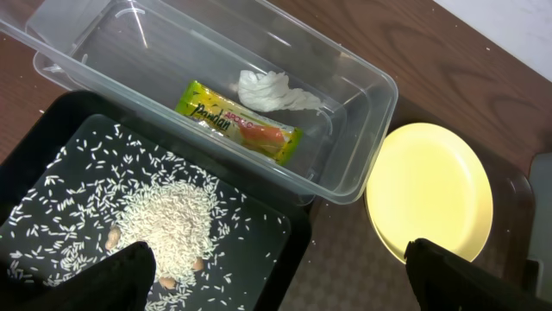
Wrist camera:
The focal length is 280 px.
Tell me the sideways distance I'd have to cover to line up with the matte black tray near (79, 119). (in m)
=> For the matte black tray near (79, 119): 0.202 m to the left.
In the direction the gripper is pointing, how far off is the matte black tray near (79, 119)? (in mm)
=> Approximately 198 mm.
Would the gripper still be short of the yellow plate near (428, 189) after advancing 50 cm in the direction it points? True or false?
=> false
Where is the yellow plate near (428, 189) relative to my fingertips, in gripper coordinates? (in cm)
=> The hand-frame displacement from the fingertips to the yellow plate near (428, 189) is 19.7 cm to the right, 12.9 cm down and 23.9 cm forward.
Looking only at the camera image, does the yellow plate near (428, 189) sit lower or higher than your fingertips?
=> In the camera image, the yellow plate near (428, 189) appears higher than the fingertips.
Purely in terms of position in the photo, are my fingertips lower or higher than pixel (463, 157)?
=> The fingertips are lower in the photo.
